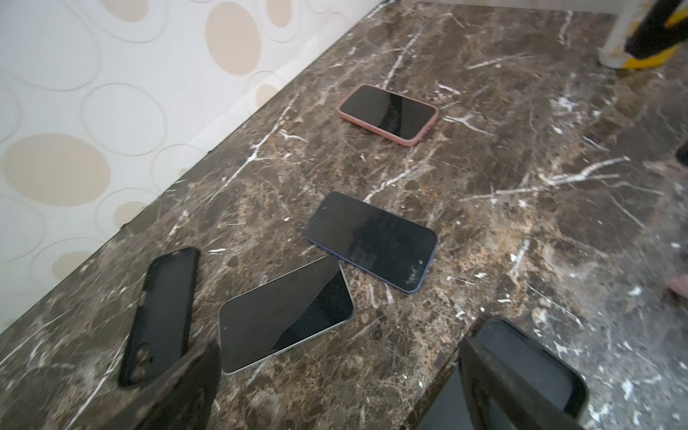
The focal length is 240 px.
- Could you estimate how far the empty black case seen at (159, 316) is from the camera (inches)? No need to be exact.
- I'd say 12in.
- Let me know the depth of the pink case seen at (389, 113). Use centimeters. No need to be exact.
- It's roughly 36cm from the lens.
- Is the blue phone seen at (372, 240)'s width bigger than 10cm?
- no
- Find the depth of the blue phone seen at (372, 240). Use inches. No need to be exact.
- Roughly 11in from the viewpoint.
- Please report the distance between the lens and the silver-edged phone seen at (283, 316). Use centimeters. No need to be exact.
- About 25cm from the camera.
